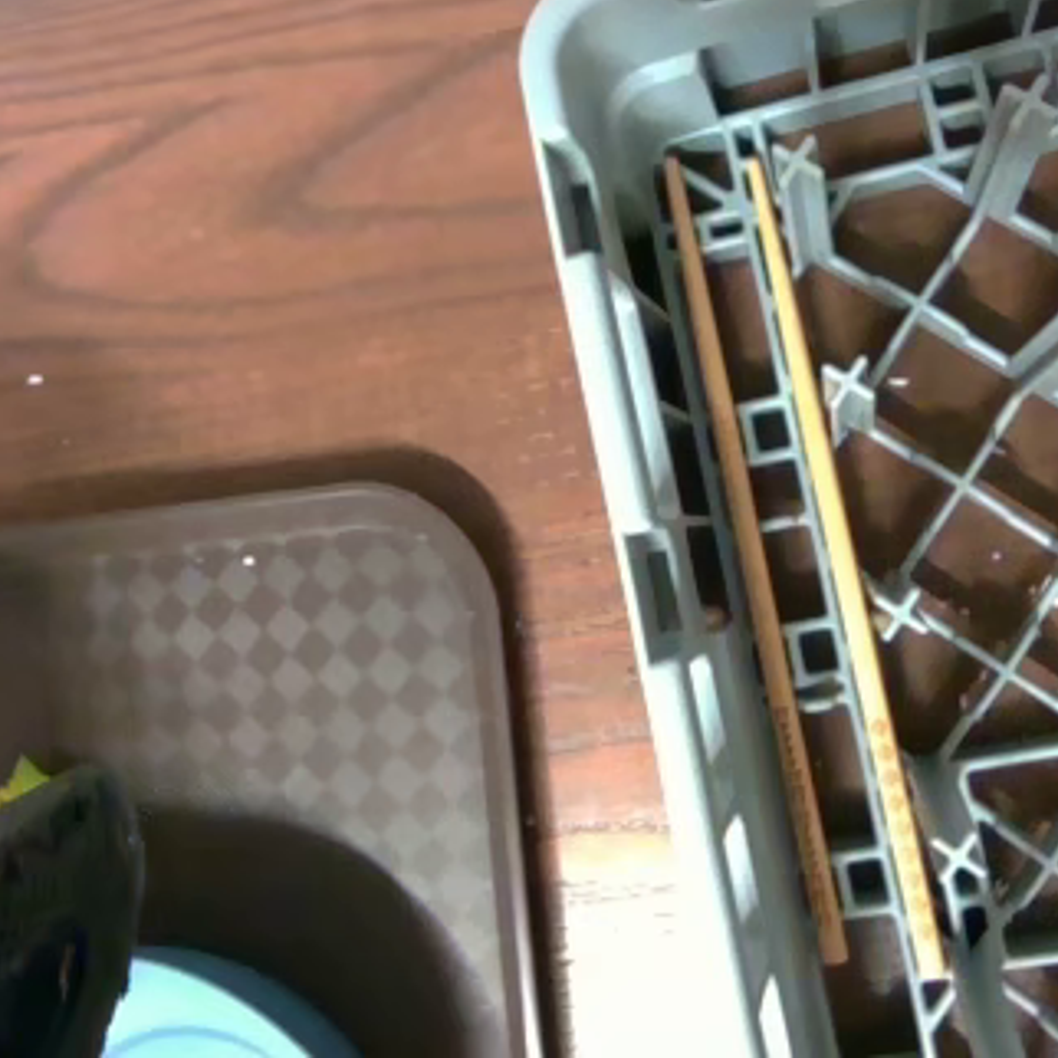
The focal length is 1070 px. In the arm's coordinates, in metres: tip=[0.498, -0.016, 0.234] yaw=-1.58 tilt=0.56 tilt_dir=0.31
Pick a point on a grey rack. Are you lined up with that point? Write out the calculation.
Grey rack: pixel (714, 11)
Spot straight below the gripper: (791, 663)
Error right in the image ≈ -0.015 m
Error up in the image ≈ 0.167 m
Image right, in the arm's axes = (cos(yaw), sin(yaw)) = (cos(-1.58), sin(-1.58)) = (-0.009, -1.000)
Image up, in the arm's axes = (-sin(yaw), cos(yaw)) = (1.000, -0.009)
Move = error right × image right + error up × image up = -0.015 × (-0.009, -1.000) + 0.167 × (1.000, -0.009) = (0.167, 0.013) m
Target = tip + move = (0.498, -0.016) + (0.167, 0.013) = (0.665, -0.003) m
Length of the move = √(0.167² + 0.013²) = 0.168 m
Lined up (within 0.02 m)? 0.168 ≥ 0.02, so no
